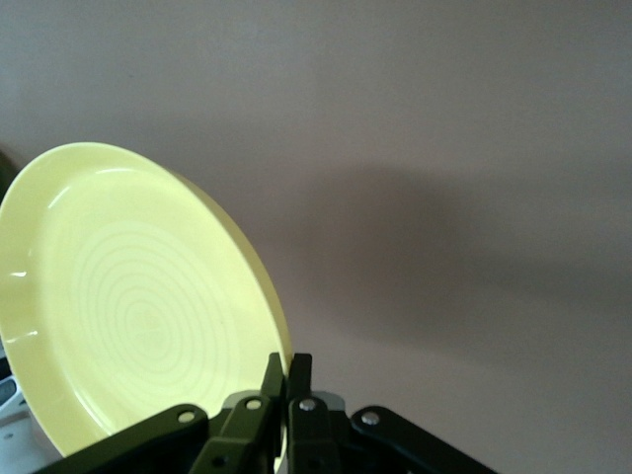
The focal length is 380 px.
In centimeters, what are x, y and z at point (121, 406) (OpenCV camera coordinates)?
(-11.5, 9.8, 22.1)

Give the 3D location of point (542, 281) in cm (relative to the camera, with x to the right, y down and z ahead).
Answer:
(21.9, 4.2, 37.1)

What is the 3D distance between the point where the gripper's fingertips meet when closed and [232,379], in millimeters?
39

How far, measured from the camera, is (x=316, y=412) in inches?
4.50

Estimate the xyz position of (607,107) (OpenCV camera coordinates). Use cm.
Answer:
(23.6, -10.7, 30.9)

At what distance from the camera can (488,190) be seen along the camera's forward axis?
35.7cm

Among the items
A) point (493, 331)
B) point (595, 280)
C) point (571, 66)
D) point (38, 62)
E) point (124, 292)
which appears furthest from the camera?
point (38, 62)

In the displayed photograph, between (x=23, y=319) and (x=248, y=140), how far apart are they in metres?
0.26

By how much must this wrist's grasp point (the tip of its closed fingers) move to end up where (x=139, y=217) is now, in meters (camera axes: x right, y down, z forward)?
(-0.075, -0.070, 0.018)

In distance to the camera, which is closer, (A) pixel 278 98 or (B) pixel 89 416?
(B) pixel 89 416

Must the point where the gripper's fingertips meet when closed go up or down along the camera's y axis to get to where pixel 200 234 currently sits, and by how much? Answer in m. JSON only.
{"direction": "up", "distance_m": 0.062}

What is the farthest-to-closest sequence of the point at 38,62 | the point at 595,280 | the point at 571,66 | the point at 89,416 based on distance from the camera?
the point at 38,62
the point at 595,280
the point at 571,66
the point at 89,416

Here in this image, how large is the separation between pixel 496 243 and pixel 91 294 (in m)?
0.34

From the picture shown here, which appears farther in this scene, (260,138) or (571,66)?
(260,138)

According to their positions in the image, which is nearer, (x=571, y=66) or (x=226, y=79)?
(x=571, y=66)

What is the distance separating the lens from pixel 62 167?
178 mm

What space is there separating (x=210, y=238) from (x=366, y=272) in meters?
0.28

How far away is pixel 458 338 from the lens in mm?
419

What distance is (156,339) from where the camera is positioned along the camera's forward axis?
20.1 cm

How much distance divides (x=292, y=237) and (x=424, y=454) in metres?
0.35

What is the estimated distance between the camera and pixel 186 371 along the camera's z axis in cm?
19.8

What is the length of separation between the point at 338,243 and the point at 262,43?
217 mm

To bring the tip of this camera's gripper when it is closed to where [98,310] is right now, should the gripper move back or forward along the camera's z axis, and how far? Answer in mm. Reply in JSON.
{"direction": "forward", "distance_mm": 49}

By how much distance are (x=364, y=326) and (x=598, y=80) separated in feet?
1.05

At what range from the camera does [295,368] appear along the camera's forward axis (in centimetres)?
14.3

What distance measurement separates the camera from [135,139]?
0.46m

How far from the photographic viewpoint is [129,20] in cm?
40.8
